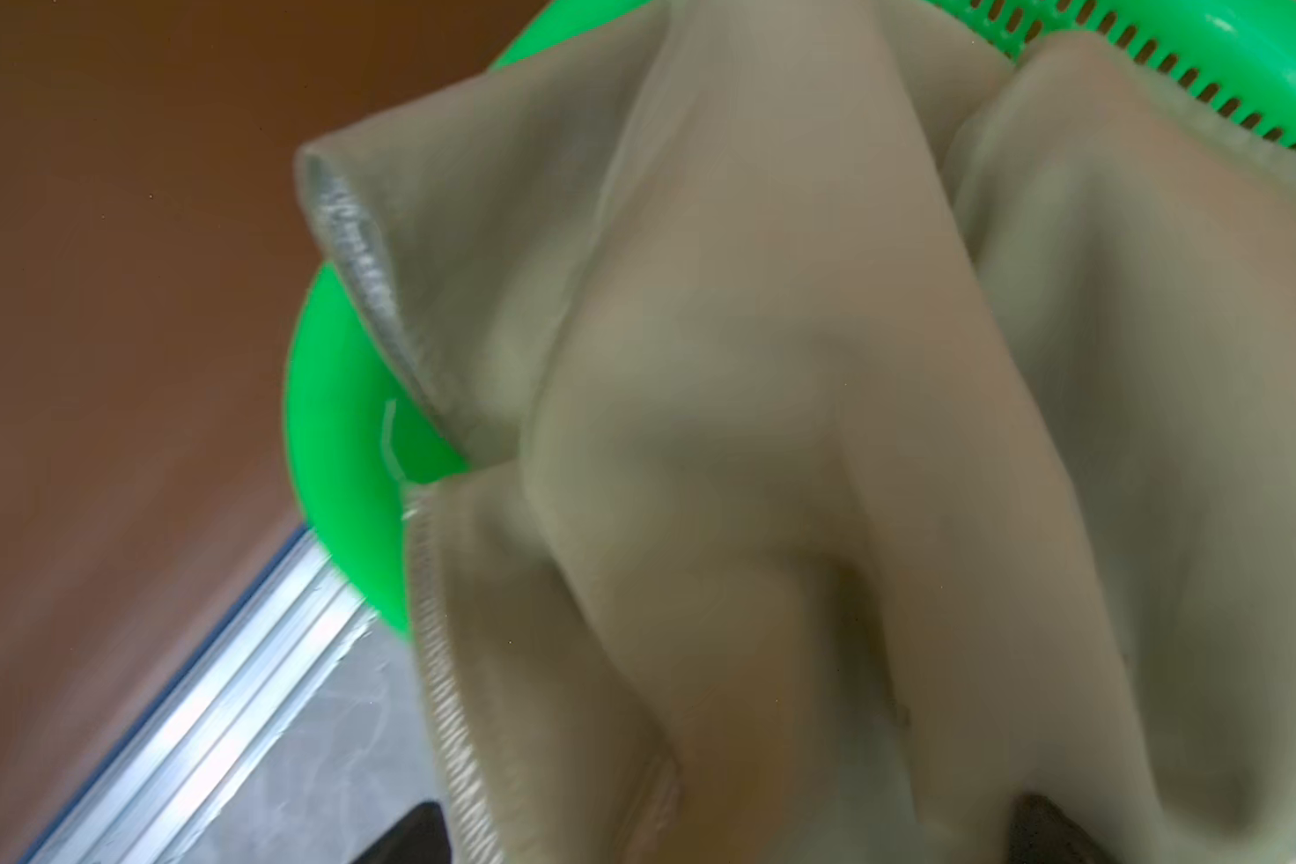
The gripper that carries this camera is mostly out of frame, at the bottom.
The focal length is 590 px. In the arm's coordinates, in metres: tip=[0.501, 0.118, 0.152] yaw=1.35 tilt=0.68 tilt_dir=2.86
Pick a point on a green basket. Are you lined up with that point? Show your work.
Green basket: pixel (1227, 34)
Where the gripper would land if lowered vertically: (720, 714)
Error right in the image ≈ 0.141 m
Error up in the image ≈ 0.183 m
Image right, in the arm's axes = (cos(yaw), sin(yaw)) = (cos(1.35), sin(1.35)) = (0.219, 0.976)
Image up, in the arm's axes = (-sin(yaw), cos(yaw)) = (-0.976, 0.219)
Move = error right · image right + error up · image up = 0.141 · (0.219, 0.976) + 0.183 · (-0.976, 0.219) = (-0.148, 0.178) m
New position = tip + move = (0.501, 0.118) + (-0.148, 0.178) = (0.353, 0.296) m
Distance to move = √((-0.148)² + 0.178²) = 0.231 m
Lined up (within 0.02 m)? 0.231 ≥ 0.02, so no
